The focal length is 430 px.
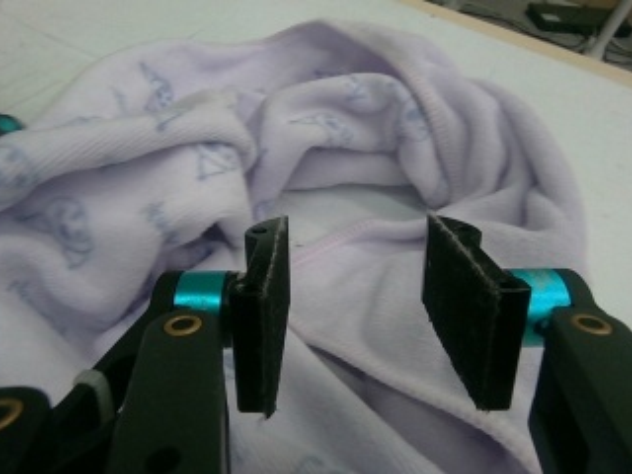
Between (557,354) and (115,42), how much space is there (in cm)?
33.3

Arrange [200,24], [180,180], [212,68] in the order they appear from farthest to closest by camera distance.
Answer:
1. [200,24]
2. [212,68]
3. [180,180]

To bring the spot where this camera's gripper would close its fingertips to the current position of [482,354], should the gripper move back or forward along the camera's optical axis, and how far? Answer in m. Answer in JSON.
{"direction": "back", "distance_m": 0.038}

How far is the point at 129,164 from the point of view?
0.510ft

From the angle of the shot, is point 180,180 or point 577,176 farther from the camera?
point 577,176

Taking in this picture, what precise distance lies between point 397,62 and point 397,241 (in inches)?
3.57

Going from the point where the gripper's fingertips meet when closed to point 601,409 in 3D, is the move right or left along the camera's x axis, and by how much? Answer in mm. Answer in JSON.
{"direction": "right", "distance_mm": 26}

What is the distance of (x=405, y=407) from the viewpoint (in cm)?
16.0

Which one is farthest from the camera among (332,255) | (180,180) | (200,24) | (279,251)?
(200,24)

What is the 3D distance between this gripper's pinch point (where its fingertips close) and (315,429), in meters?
0.070

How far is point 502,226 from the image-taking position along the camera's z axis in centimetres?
18.5

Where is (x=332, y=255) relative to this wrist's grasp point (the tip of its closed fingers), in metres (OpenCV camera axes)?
(0.000, 0.003, 0.093)

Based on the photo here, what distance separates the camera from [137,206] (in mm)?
147

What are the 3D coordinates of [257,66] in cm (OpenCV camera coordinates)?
(-3.4, -9.9, 24.9)

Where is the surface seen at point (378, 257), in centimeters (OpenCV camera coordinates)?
(3.0, 1.0, 20.7)

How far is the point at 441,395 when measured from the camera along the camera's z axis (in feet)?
0.476

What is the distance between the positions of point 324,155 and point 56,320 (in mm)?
141

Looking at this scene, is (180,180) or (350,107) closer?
(180,180)

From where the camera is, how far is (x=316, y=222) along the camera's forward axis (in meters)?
0.217

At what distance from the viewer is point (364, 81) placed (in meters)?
0.211

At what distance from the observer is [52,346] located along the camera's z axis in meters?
0.131

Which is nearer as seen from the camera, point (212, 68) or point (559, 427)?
point (559, 427)

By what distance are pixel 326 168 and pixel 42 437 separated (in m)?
0.190

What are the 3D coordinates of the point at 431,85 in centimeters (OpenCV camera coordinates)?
(5.7, -7.5, 21.3)

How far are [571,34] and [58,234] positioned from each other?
2.254 meters

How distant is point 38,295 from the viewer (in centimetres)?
13.5
